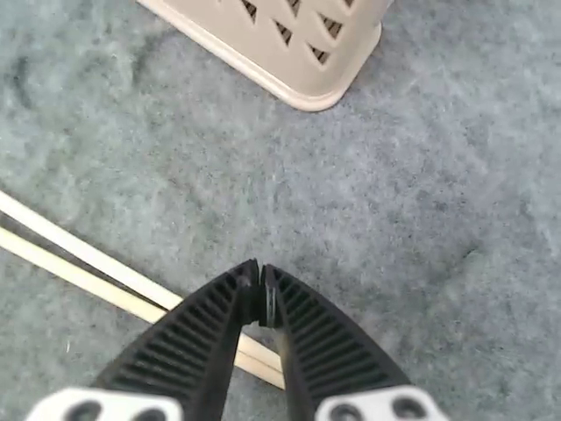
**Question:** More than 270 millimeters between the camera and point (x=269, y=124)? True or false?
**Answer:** false

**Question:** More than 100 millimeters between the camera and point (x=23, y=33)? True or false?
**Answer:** true

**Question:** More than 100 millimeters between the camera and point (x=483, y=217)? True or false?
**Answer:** true

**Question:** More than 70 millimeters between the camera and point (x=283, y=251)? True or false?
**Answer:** true

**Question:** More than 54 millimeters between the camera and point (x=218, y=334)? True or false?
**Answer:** true

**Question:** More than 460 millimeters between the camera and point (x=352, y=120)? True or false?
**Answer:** false

